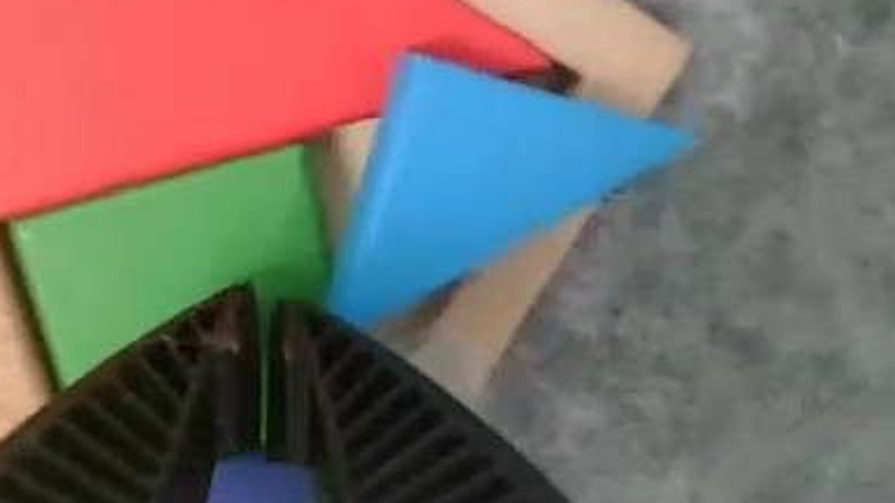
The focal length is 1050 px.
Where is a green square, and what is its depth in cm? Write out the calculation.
Location: (119, 260)
Endpoints: (34, 305), (318, 210)
Size in pixels = sqrt((318 - 34)^2 + (305 - 210)^2) = 299 px
Physical size: about 3.6 cm
Distance from the camera = focal length * physical size / size in pixels = 1050 * 3.6 / 299 = 12.6 cm
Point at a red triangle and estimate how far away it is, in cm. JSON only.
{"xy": [140, 15], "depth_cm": 12.1}
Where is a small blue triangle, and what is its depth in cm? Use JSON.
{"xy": [478, 161], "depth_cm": 12.1}
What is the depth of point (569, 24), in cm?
12.5
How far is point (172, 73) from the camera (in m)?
0.122
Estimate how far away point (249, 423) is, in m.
0.119
